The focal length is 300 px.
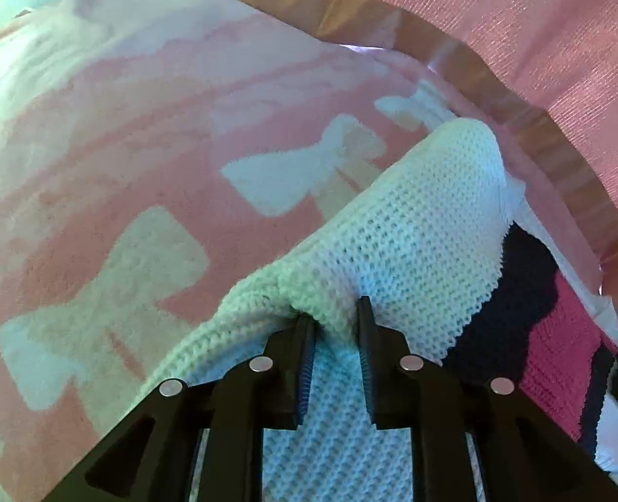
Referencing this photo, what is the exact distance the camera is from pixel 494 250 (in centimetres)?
15.1

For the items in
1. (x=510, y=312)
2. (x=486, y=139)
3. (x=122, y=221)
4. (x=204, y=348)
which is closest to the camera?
(x=204, y=348)

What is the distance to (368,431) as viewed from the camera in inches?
4.27

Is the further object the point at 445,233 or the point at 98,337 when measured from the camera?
the point at 445,233

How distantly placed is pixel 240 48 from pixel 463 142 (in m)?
0.183

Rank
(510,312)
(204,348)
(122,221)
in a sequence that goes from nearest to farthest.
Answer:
(204,348) → (122,221) → (510,312)

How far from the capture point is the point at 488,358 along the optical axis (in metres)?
0.130

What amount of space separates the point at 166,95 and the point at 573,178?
39.3 centimetres

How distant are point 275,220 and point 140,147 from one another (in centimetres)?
8.6

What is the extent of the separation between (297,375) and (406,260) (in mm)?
75

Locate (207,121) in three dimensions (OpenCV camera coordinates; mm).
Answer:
(-61, -75, 158)

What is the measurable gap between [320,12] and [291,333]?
288 mm

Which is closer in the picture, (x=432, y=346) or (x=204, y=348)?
(x=204, y=348)

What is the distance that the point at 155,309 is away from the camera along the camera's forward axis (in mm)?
114

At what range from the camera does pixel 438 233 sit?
0.137m

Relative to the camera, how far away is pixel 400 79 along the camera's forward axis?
0.256 m

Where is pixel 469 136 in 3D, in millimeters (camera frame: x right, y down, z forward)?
(102, -72, 163)

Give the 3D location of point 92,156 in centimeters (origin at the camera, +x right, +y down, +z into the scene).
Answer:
(-11.6, -4.7, 12.4)

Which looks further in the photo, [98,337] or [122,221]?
[122,221]

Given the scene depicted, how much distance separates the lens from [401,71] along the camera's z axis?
0.846 ft

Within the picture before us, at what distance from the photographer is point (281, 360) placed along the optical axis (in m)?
0.085

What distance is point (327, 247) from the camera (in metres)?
0.116

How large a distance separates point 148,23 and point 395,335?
30.1 cm
